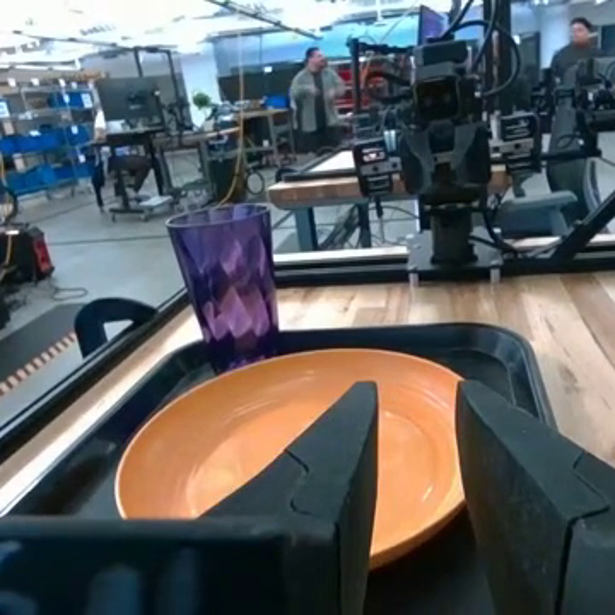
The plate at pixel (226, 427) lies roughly 0.36 m from the fingertips.
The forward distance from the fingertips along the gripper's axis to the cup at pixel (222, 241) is 0.37 m.
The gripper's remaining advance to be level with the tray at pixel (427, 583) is 0.13 m.
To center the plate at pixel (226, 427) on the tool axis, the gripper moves 0.13 m to the left and 0.18 m down.
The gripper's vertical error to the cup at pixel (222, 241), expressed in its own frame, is 0.05 m down.
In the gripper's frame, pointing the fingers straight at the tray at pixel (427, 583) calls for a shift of 0.02 m to the right and 0.18 m down.
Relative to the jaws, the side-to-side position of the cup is 0.14 m to the left.
